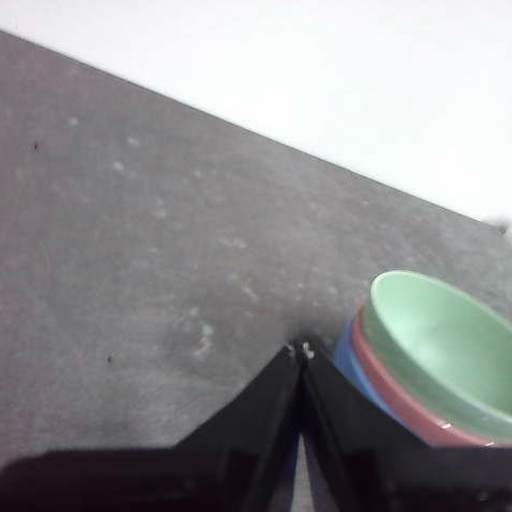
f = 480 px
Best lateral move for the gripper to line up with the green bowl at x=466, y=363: right.
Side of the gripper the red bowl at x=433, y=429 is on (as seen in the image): right
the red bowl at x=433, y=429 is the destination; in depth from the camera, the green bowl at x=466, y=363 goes closer
